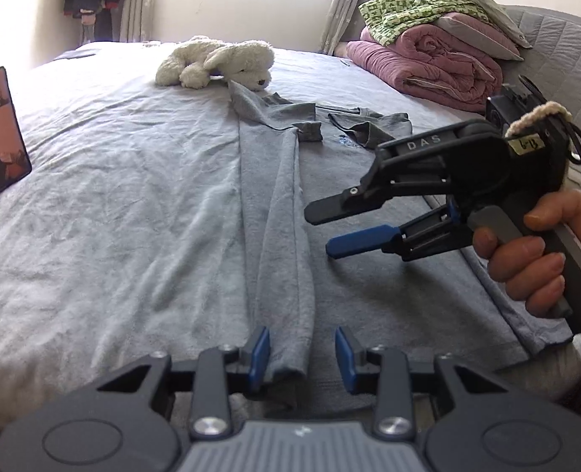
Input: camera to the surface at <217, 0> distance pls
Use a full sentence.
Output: The estimated depth of the surface at <217, 0> from the camera is 1998 millimeters.
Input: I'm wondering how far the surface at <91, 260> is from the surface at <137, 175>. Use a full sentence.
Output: The distance from the surface at <137, 175> to the surface at <91, 260> is 131 millimeters.
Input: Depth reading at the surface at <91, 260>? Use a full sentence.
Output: The surface at <91, 260> is at a depth of 212 millimeters.
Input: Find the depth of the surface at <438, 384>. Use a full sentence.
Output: The distance from the camera to the surface at <438, 384> is 78 millimeters.
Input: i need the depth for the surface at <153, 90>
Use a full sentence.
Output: Seen from the camera, the surface at <153, 90> lies at a depth of 581 millimeters.
